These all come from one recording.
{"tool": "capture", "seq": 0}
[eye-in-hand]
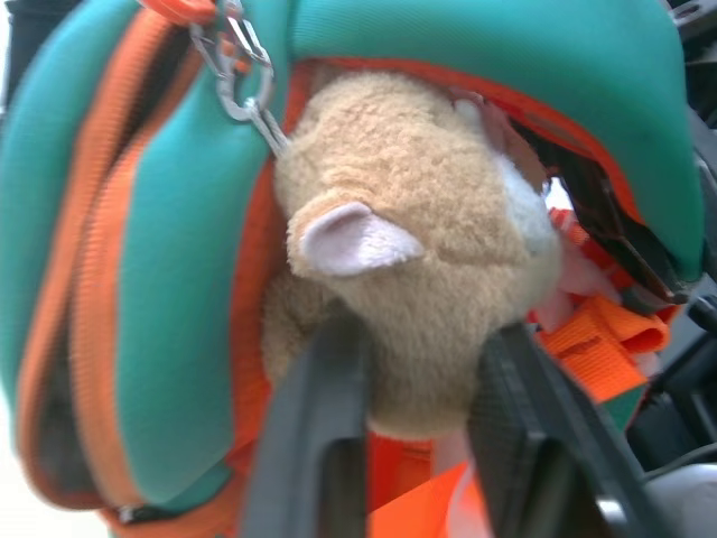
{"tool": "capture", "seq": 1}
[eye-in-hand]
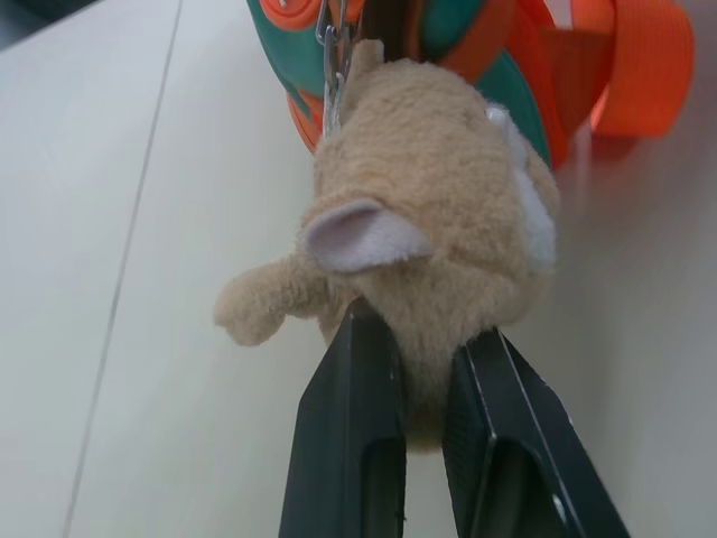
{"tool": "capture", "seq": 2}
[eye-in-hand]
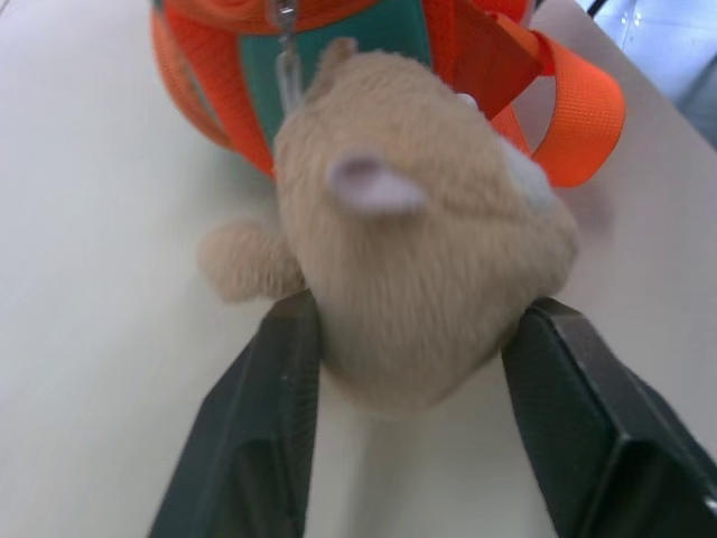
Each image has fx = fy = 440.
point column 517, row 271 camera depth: 3.1 inches.
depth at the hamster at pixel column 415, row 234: 3.1 inches.
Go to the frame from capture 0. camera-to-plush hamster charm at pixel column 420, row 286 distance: 2.9 inches.
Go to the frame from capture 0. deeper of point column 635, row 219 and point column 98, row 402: Point column 635, row 219.
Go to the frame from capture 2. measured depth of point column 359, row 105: 3.4 inches.
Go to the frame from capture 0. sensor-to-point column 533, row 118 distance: 3.6 inches.
